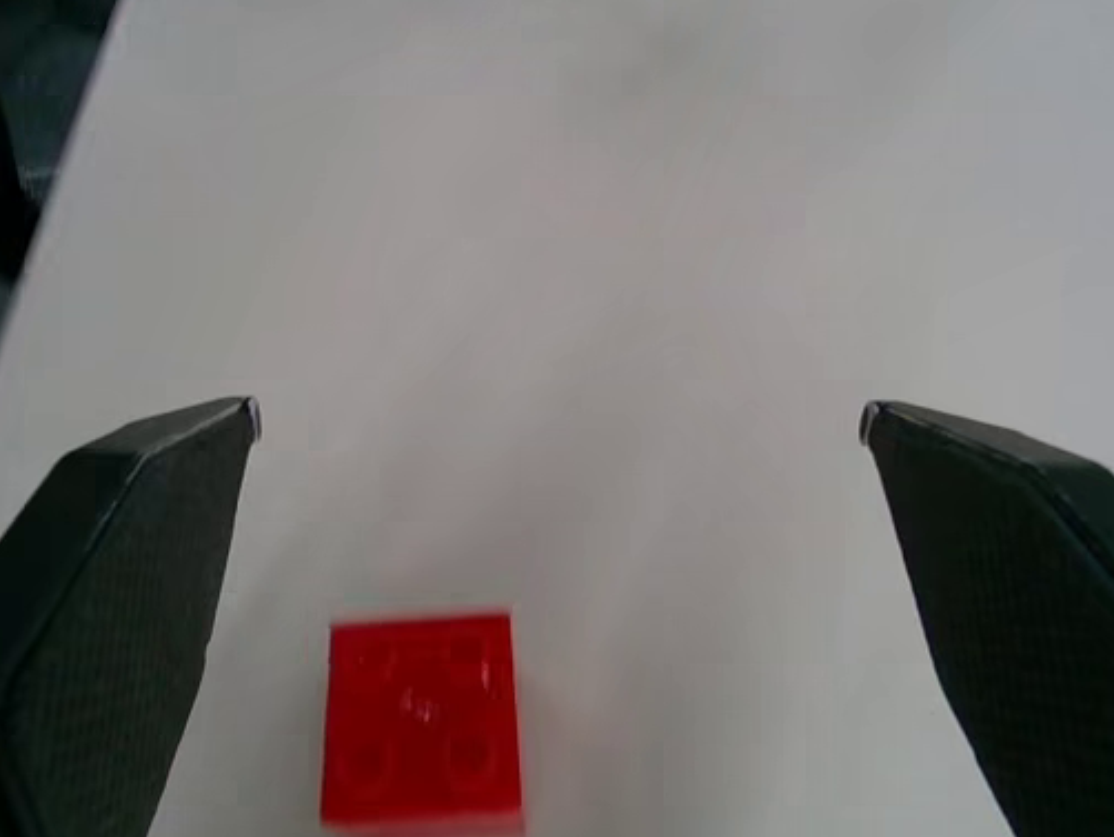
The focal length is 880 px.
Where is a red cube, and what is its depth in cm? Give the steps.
Location: (422, 722)
Opposite edges: (324, 735), (519, 722)
Apparent span = sqrt((519 - 324)^2 + (735 - 722)^2) = 195 px
Actual span ≈ 3.0 cm
Distance from the camera = focal length * actual span / apparent span = 880 * 3.0 / 195 = 13.5 cm
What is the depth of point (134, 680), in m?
0.07
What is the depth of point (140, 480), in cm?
7.2
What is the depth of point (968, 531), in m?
0.08
